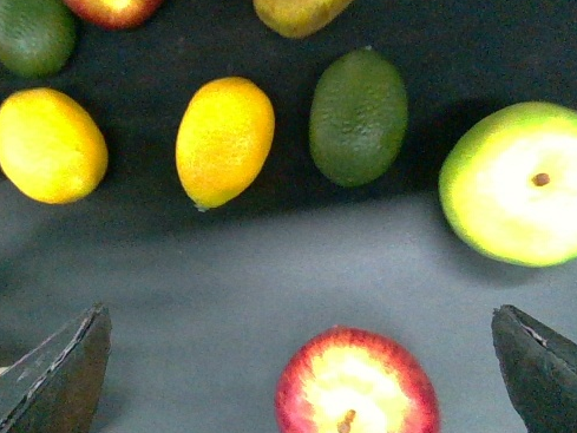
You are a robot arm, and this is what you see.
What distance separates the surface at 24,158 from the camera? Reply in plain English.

Close to 28.1 cm.

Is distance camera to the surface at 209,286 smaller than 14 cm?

no

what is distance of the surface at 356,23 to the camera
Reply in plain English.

Approximately 32.7 cm.

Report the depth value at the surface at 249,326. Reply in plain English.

Roughly 30.7 cm.

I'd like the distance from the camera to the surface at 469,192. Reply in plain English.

25.1 cm, roughly.

